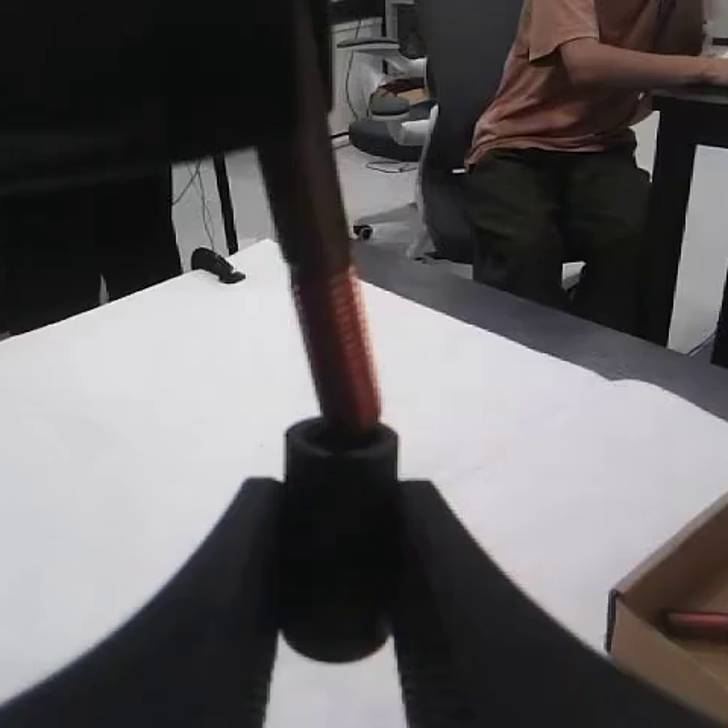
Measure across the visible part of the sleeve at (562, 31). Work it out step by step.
Actual span: about 13.8 cm
Opposite edges: (528, 31), (598, 31)
Apparent span = 598 - 528 = 70 px
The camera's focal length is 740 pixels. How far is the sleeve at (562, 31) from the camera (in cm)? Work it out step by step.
Distance from the camera = focal length * actual span / apparent span = 740 * 13.8 / 70 = 145.9 cm
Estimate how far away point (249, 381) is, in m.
0.568
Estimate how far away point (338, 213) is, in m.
0.095
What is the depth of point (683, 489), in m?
0.429
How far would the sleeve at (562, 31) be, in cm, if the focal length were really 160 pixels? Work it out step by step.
Distance from the camera = focal length * actual span / apparent span = 160 * 13.8 / 70 = 31.5 cm
